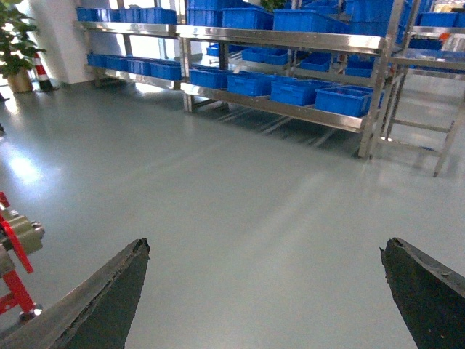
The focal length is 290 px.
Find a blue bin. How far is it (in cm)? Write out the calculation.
Location: (349, 102)
Edges: (316, 96), (368, 105)
Size in pixels = sqrt((368 - 316)^2 + (105 - 96)^2) = 53 px
True size ≈ 40.4 cm
Distance = focal length * true size / size in pixels = 290 * 40.4 / 53 = 221.1 cm
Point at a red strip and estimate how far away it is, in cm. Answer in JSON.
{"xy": [18, 249], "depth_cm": 46.3}
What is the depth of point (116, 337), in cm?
7.9
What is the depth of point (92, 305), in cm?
6.7
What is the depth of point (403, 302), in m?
0.090
